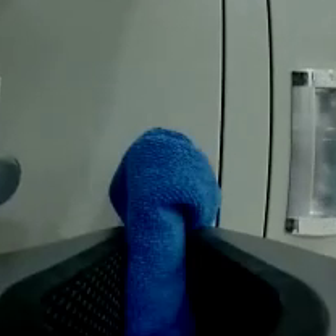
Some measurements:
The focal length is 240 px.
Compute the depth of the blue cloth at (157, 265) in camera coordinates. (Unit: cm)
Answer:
8.7 centimetres
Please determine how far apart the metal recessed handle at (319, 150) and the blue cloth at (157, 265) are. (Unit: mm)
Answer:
120 millimetres
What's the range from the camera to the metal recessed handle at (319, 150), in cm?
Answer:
14.1 centimetres
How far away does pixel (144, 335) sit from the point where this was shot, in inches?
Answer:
3.5 inches
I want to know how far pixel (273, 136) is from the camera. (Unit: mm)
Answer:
146 millimetres
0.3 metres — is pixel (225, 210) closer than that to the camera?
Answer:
yep
